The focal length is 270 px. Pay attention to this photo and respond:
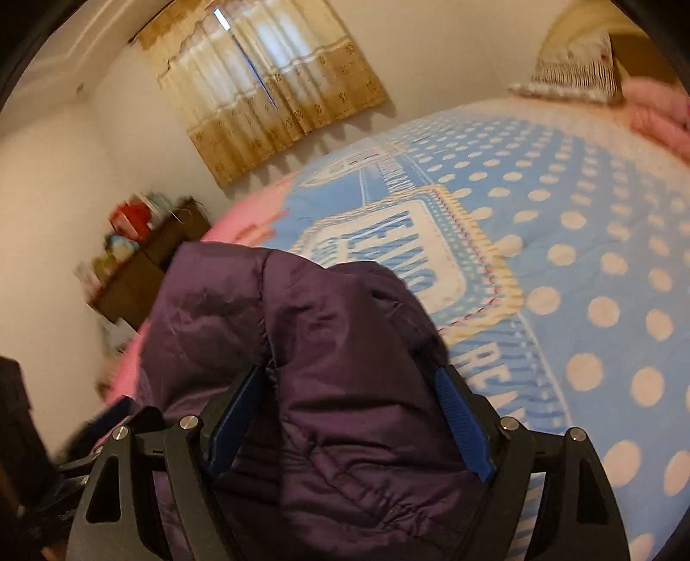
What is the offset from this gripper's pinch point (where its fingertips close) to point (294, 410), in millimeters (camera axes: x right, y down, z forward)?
(-22, 9, -33)

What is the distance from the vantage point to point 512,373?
0.162 metres

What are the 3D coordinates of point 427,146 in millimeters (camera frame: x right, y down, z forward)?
(211, -396, 603)

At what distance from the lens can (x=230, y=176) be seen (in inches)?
70.45

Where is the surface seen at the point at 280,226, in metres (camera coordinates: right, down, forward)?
(-0.161, -0.162, 0.598)

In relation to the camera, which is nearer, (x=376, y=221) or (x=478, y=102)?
(x=376, y=221)

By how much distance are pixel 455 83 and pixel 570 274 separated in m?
2.015

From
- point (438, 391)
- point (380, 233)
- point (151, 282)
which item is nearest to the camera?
point (438, 391)

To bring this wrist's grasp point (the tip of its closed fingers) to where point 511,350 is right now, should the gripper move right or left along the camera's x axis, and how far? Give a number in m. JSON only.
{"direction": "right", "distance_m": 0.126}

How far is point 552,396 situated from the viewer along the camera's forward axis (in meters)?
0.132

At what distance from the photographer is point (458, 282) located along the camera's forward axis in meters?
0.249

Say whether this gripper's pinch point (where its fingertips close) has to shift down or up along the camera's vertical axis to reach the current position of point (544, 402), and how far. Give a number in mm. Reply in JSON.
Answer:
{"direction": "down", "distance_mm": 37}

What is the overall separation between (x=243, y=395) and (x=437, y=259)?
0.253 meters

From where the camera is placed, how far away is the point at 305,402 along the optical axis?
94mm

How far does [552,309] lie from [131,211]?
242.8cm

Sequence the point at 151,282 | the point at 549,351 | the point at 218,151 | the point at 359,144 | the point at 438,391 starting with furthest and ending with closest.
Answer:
the point at 218,151 → the point at 151,282 → the point at 359,144 → the point at 549,351 → the point at 438,391

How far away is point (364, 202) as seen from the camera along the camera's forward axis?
0.482 meters

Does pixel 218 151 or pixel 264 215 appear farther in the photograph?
pixel 218 151

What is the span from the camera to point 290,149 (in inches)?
68.83

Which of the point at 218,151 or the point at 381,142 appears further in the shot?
the point at 218,151

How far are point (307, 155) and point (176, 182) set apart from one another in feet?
3.910

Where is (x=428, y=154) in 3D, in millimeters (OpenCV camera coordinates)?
(194, -338, 551)

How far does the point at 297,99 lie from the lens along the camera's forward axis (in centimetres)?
143.9

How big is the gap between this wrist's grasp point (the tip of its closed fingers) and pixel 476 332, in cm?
13.1

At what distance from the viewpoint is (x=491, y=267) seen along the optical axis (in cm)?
23.7

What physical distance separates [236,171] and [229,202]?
12.42 inches

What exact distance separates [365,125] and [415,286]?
1.830 meters
